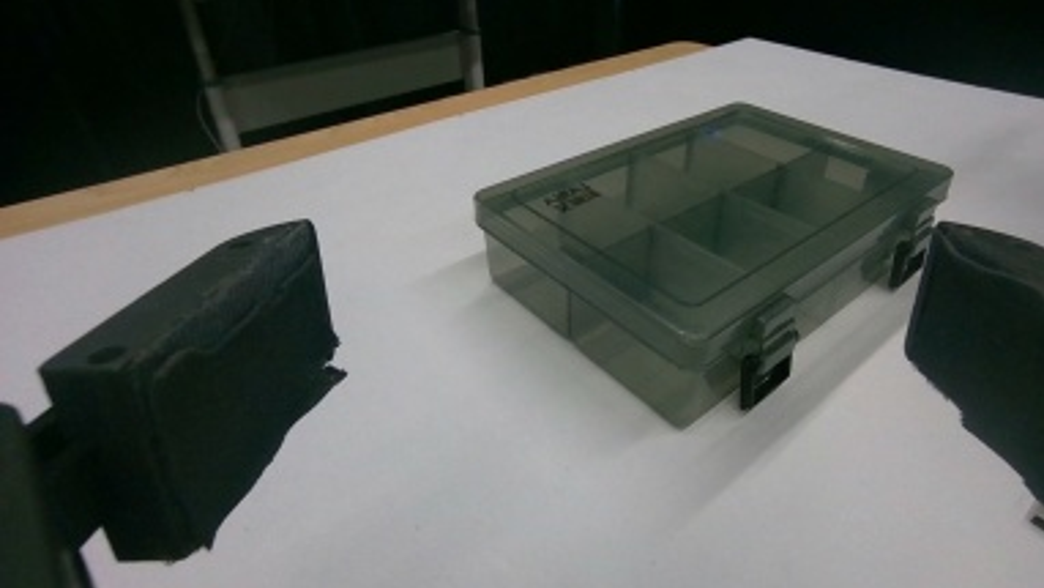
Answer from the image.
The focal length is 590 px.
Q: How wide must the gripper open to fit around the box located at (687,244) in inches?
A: about 7.9 inches
